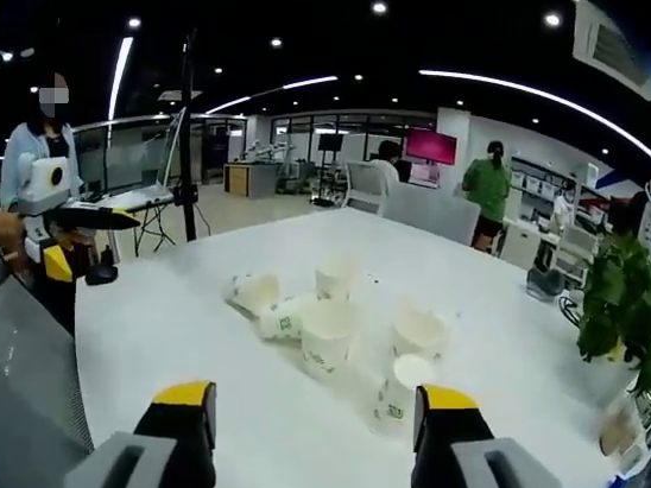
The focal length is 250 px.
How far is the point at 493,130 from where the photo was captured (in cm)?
388.5

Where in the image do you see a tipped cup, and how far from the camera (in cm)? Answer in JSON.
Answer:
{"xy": [396, 393], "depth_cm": 20.0}

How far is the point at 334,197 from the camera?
5606 millimetres

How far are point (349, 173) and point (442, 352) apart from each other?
219.8cm

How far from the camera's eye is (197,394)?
80 mm

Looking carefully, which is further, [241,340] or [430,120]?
[430,120]

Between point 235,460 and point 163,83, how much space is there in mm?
5822

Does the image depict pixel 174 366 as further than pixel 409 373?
Yes

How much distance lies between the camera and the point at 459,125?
13.626ft

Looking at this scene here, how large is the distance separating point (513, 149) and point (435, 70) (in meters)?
2.466

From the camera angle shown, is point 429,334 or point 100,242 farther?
point 100,242

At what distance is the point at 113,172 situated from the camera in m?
4.330

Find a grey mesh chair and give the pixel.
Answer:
(16, 363)

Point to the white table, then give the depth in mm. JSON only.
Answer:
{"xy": [171, 317], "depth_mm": 359}

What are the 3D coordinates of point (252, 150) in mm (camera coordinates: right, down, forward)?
(-1720, -2290, 5562)

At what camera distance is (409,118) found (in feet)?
17.076

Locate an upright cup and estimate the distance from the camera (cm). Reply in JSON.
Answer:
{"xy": [328, 334], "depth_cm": 26.2}

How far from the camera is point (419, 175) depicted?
9.518 feet

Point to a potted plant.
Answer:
[633, 304]

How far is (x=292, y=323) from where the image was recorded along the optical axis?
330 mm

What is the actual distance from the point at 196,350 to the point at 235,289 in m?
0.125

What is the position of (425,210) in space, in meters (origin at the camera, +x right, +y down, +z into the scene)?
(0.461, -0.159, 1.084)
